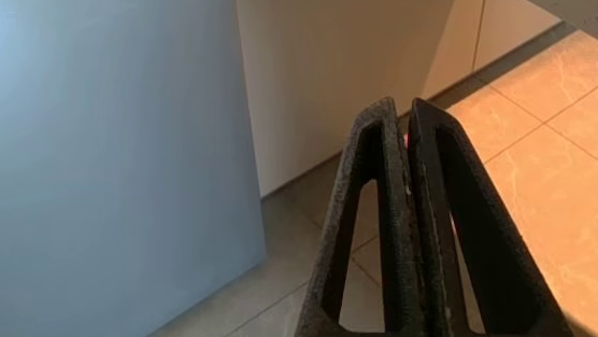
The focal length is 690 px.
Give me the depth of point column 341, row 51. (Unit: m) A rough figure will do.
1.23 m
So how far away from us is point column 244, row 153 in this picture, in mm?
1112 mm
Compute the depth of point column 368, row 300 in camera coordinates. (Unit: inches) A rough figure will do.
50 in
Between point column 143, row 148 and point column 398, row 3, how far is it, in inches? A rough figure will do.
22 in
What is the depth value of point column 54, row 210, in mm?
944 mm
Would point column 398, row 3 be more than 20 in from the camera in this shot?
yes
